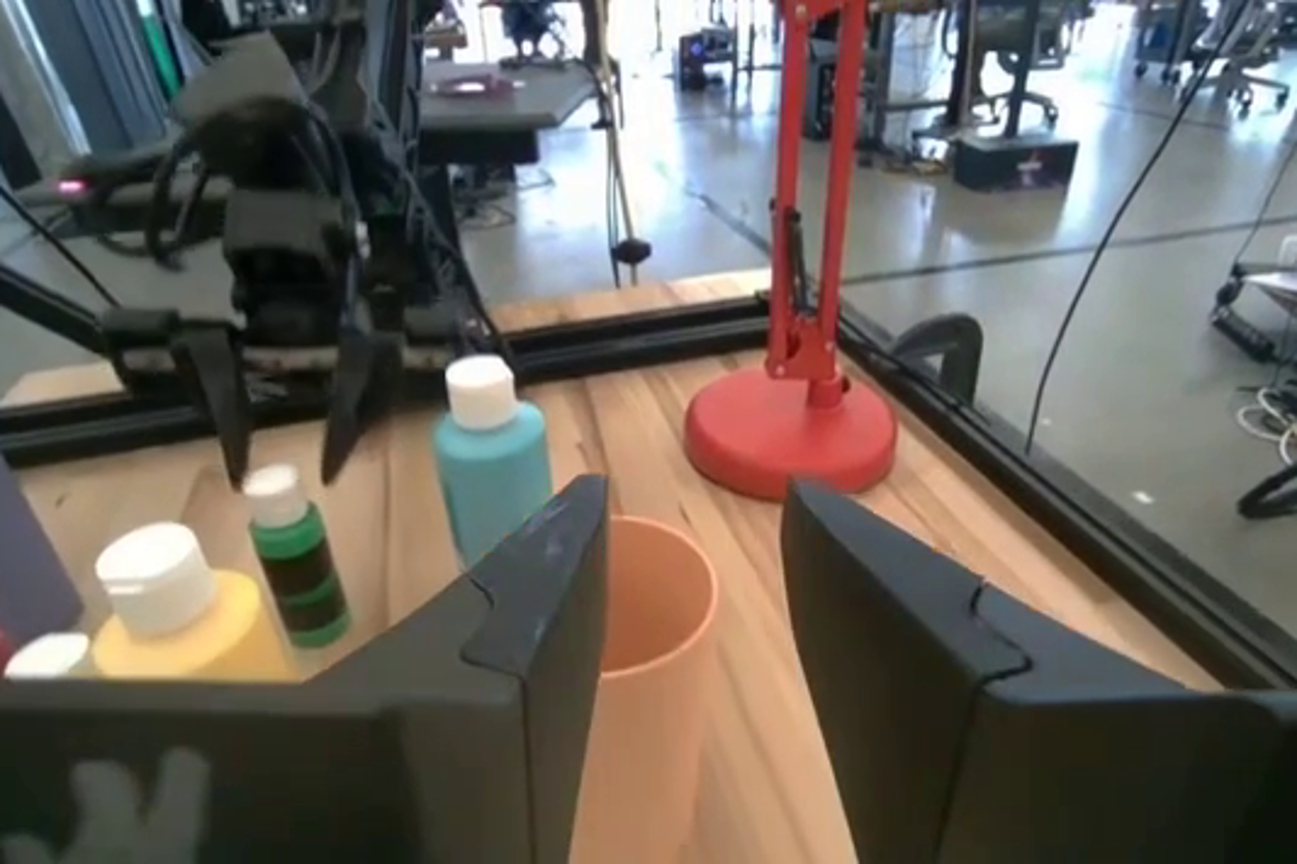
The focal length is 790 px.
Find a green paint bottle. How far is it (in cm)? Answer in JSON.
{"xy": [285, 514], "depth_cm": 38.0}
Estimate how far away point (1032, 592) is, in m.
0.431
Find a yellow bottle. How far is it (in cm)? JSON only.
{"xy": [188, 631], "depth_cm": 23.9}
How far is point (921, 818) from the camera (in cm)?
6.8
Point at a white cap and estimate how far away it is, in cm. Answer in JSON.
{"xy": [156, 575], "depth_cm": 22.9}
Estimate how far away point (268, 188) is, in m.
0.403
